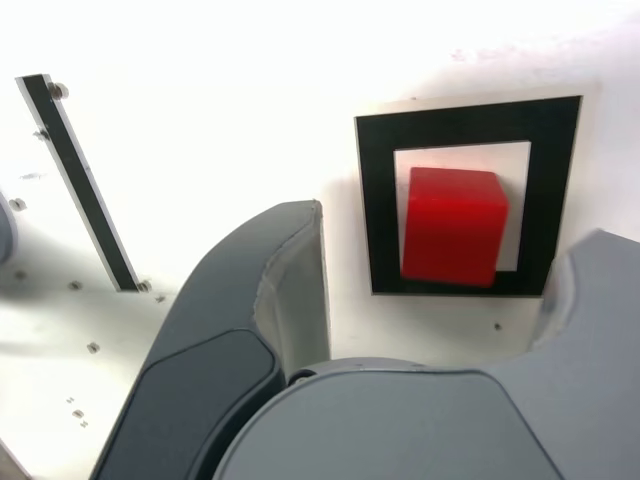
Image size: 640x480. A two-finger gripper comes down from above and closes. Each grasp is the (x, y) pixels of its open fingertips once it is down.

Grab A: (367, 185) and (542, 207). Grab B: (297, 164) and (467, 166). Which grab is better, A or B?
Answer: A

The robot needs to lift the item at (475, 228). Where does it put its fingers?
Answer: [[385, 210], [515, 219]]

